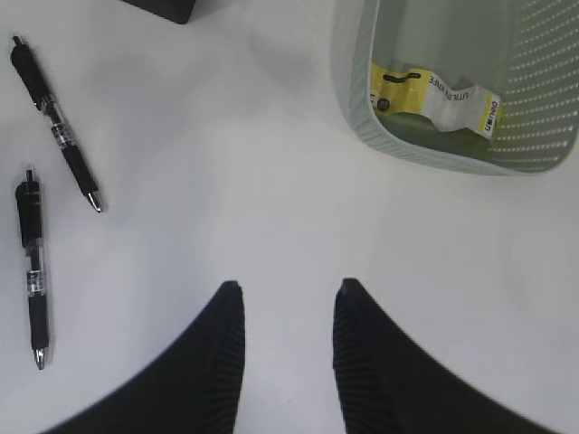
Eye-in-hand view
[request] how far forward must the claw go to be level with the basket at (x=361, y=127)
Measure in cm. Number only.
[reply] 22.1
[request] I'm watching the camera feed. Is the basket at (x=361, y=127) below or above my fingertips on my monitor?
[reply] above
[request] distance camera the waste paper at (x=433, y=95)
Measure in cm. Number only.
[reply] 35.8
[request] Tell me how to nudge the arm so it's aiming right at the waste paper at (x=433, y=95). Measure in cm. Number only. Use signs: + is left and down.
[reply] [-12.3, -0.1]
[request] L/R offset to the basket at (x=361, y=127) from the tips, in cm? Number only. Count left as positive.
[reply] -5.9
